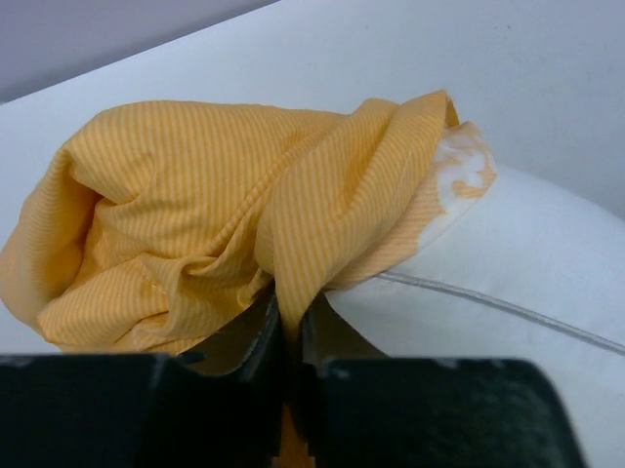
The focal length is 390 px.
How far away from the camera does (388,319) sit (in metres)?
0.160

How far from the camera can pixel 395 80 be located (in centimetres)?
50.9

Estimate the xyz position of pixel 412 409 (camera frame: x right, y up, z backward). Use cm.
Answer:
(0.8, -1.4, -3.1)

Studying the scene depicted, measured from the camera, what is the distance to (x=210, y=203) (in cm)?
14.2

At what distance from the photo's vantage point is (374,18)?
538mm

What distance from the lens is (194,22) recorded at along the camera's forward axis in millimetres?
519

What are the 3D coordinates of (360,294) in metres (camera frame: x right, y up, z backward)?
(0.020, -0.023, -0.158)

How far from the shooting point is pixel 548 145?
1.585ft

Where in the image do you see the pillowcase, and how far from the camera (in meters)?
[165,214], 0.142 meters

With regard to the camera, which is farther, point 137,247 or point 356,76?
point 356,76

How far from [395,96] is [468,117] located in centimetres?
9.7

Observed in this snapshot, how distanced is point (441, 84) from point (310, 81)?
17.3cm

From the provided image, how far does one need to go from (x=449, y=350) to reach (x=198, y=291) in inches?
4.22

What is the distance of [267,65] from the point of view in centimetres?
51.7

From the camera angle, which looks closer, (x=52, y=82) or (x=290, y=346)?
(x=290, y=346)

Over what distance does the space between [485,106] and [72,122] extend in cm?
53.2

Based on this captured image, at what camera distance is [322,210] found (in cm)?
12.0

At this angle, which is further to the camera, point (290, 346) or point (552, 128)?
point (552, 128)
